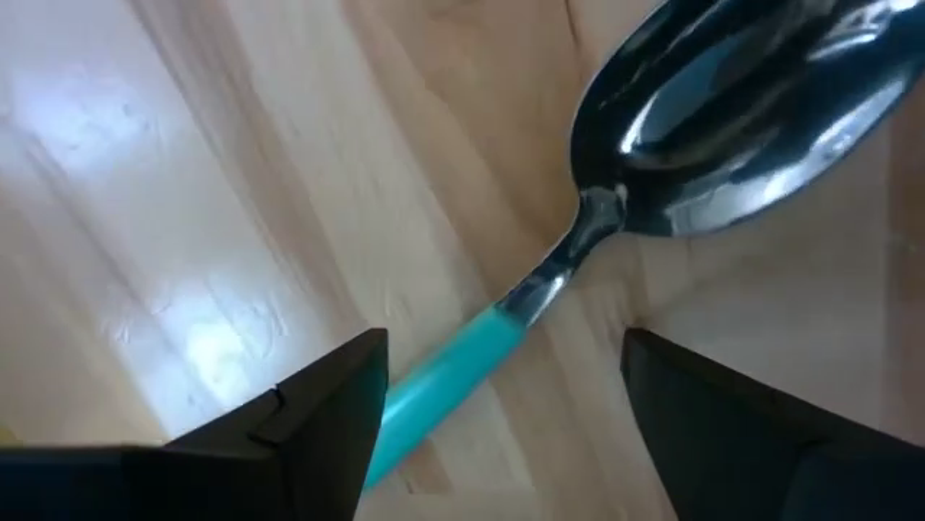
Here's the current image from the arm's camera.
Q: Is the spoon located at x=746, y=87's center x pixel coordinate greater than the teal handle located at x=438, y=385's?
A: Yes.
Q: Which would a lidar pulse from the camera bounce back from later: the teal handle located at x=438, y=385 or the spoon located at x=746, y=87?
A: The teal handle.
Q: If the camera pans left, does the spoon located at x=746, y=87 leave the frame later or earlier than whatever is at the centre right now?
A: Earlier.
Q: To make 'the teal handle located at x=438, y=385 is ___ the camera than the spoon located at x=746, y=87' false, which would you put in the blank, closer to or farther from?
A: Closer to.
